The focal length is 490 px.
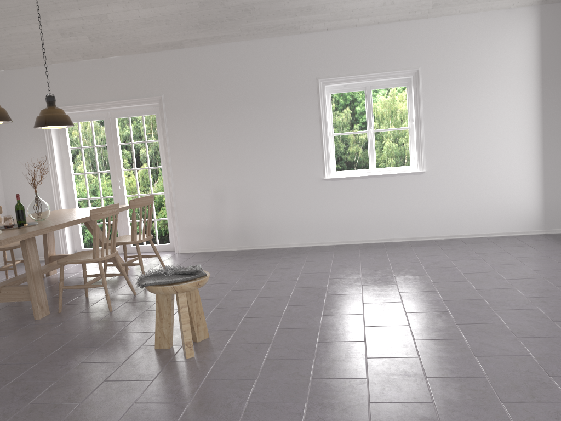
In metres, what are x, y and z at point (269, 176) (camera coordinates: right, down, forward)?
(-0.14, -0.44, 6.23)

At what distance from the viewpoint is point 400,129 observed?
6.10 meters

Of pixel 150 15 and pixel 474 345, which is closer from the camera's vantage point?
pixel 474 345

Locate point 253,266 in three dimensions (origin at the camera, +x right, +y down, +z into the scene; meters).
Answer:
(-0.30, 0.62, 5.40)

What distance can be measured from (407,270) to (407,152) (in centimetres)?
198

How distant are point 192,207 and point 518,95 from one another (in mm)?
4221

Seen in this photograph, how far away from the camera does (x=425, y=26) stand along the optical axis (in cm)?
572

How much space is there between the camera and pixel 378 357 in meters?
2.85

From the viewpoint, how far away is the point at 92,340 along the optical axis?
3521 mm

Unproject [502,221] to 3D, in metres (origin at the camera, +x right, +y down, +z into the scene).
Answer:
(2.69, 0.14, 5.88)

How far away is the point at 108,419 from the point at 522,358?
2.22 metres

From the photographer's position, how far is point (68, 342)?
11.5 ft

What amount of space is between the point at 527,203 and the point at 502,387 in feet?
13.1

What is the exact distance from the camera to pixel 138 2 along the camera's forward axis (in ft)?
18.3

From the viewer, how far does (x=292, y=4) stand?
555cm

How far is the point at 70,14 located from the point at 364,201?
4167 millimetres

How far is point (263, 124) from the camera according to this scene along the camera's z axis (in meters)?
6.15

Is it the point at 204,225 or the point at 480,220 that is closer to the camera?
the point at 480,220

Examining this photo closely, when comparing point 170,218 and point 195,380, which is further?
point 170,218

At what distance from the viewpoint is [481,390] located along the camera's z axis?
2.39 m

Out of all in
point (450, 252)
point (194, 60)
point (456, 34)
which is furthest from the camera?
point (194, 60)

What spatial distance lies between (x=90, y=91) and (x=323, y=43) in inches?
123

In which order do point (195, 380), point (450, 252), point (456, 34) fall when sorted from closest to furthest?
point (195, 380) < point (450, 252) < point (456, 34)
